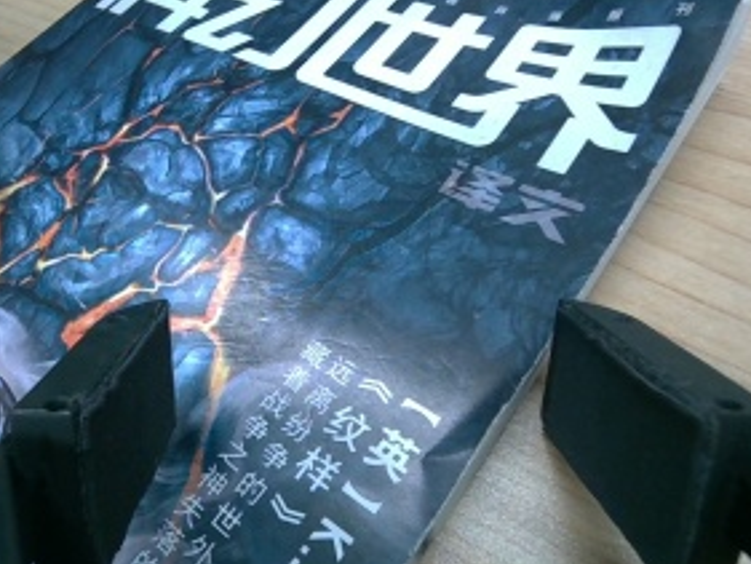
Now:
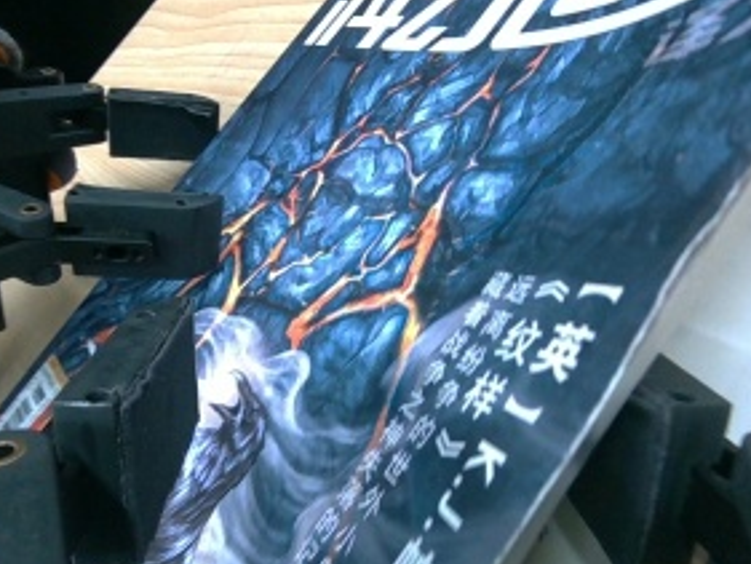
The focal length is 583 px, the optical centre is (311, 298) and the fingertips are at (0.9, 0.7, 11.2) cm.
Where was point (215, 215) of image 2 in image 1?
out of view
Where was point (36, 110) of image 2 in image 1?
out of view
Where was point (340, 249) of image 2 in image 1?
[128, 251]
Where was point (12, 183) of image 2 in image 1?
out of view
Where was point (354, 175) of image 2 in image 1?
[145, 168]
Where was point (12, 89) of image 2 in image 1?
out of view
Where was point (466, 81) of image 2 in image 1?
[270, 104]
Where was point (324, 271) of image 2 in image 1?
[108, 272]
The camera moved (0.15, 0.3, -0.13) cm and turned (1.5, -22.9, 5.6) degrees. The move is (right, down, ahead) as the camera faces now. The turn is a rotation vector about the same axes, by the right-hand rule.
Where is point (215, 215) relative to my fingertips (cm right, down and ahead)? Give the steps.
In image 1: out of view, so can't triangulate
Estimated depth ≈ 15.4 cm
Right of the camera = (x − centre x) × depth ÷ focal length = (215 − 311) × 15.4 ÷ 583 = -2.5 cm
Down from the camera = (y − centre y) × depth ÷ focal length = (215 − 298) × 15.4 ÷ 583 = -2.2 cm
From the fingertips = (right, down, depth) − fingertips = (-2.5, -2.2, 15.4) − (0.9, 0.7, 11.2) = (-3.4, -2.9, 4.2) cm
Would closing now pinch that exact spot? no
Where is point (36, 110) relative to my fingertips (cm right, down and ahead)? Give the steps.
In image 1: out of view, so can't triangulate
Estimated depth ≈ 19.8 cm
Right of the camera = (x − centre x) × depth ÷ focal length = (36 − 311) × 19.8 ÷ 583 = -9.3 cm
Down from the camera = (y − centre y) × depth ÷ focal length = (110 − 298) × 19.8 ÷ 583 = -6.4 cm
From the fingertips = (right, down, depth) − fingertips = (-9.3, -6.4, 19.8) − (0.9, 0.7, 11.2) = (-10.2, -7.1, 8.6) cm
Would closing now pinch that exact spot? no
